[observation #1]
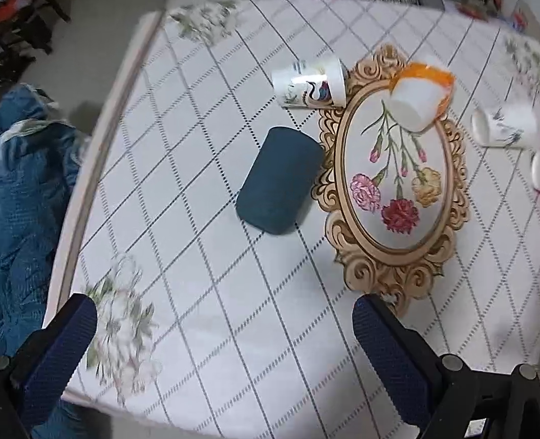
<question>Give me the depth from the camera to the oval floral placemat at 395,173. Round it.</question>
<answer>The depth is 37cm.</answer>
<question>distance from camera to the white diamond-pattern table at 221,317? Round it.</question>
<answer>35cm from the camera.</answer>
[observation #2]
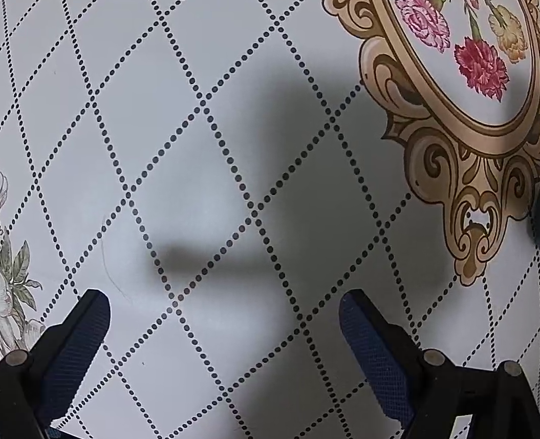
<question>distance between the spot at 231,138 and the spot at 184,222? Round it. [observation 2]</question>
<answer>It's about 5cm.</answer>
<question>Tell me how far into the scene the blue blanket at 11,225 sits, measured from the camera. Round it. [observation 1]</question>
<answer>Close to 66cm.</answer>
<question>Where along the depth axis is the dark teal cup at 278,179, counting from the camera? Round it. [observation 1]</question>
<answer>Maybe 33cm.</answer>
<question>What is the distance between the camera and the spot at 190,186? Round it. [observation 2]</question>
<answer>The spot at 190,186 sits about 16cm away.</answer>
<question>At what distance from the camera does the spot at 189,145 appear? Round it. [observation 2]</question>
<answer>15cm.</answer>
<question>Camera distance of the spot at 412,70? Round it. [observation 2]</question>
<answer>It's about 15cm away.</answer>
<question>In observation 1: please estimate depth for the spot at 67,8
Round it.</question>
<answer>It's about 170cm away.</answer>
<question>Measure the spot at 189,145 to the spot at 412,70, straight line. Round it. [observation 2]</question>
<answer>Roughly 13cm.</answer>
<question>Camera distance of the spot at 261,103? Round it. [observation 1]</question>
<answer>Looks like 42cm.</answer>
